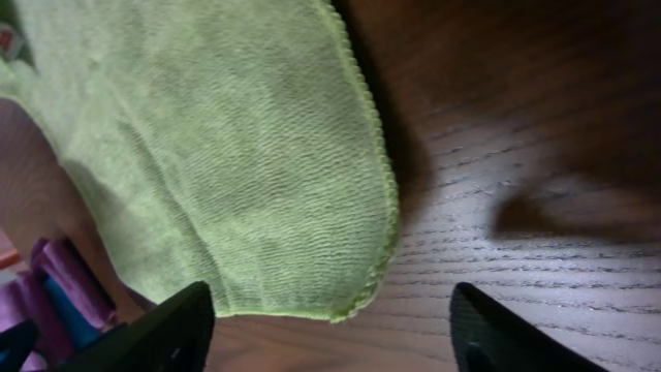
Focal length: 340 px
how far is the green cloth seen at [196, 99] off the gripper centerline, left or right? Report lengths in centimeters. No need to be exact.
6 to the left
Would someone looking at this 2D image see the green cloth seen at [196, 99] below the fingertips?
No
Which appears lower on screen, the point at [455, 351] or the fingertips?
The point at [455, 351]
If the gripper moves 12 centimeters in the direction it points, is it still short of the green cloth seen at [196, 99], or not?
No
